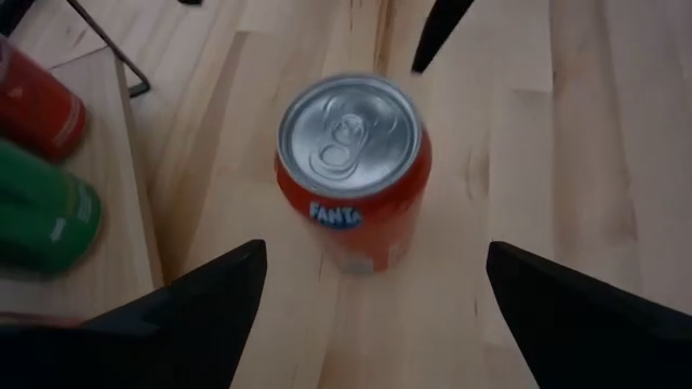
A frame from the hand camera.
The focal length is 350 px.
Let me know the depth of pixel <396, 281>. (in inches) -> About 9.0 inches from the camera.
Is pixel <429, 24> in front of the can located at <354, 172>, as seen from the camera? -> Yes.
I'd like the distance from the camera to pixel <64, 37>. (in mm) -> Roughly 358 millimetres.
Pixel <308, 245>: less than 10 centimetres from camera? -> No.
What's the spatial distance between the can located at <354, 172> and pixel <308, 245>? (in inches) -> They're about 5.0 inches apart.
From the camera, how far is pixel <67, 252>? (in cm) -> Estimated at 19.6 centimetres.
